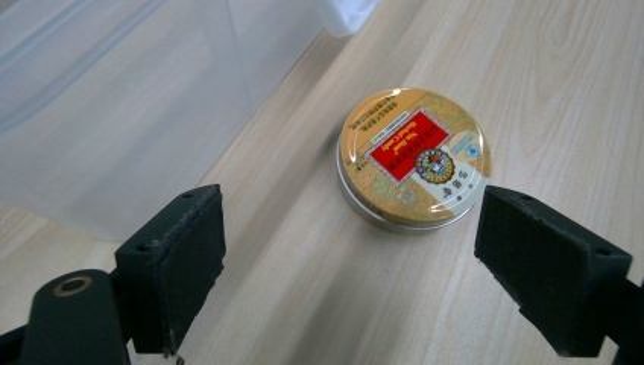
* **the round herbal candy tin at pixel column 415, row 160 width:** 3 in
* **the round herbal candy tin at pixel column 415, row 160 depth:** 6 in
